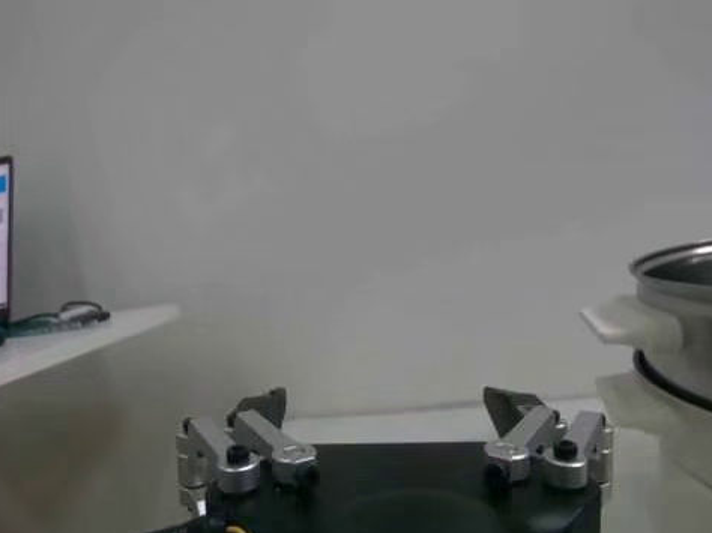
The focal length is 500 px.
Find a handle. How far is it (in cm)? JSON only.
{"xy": [624, 322], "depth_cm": 32.0}
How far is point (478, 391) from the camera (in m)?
0.705
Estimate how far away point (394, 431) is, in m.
0.656
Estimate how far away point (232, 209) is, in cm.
74.3
